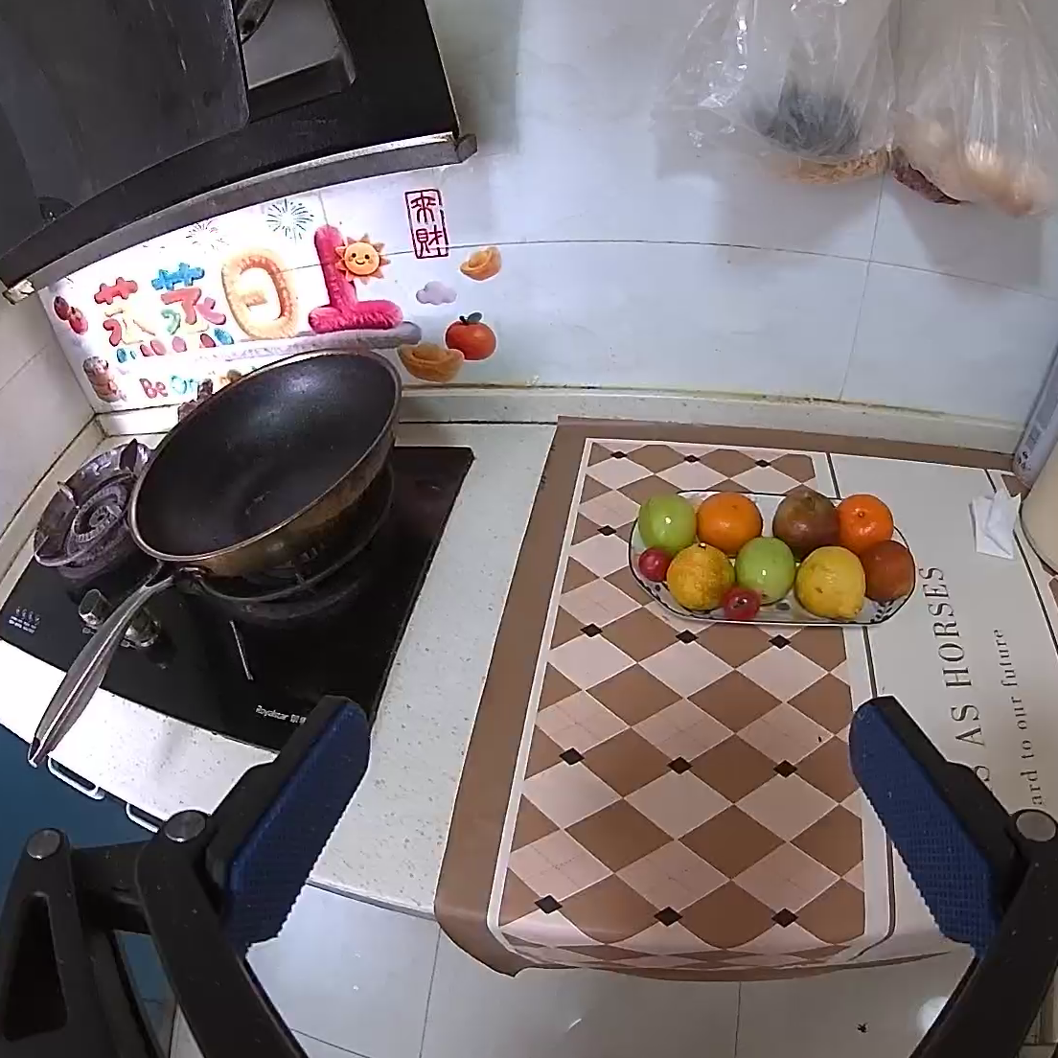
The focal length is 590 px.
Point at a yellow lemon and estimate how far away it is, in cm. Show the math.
Position in the image: (828, 585)
Edges: (829, 546), (829, 618)
Apparent span = 618 - 546 = 72 px
True span ≈ 6.2 cm
Depth = focal length * true span / apparent span = 590 * 6.2 / 72 = 50.8 cm
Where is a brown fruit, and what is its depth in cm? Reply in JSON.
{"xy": [806, 523], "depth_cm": 52.1}
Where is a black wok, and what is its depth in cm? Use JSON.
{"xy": [274, 459], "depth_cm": 59.5}
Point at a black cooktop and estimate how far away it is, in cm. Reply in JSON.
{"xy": [242, 679], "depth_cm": 47.6}
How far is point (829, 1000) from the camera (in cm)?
80.9
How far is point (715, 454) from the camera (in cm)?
68.0
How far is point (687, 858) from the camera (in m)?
0.377
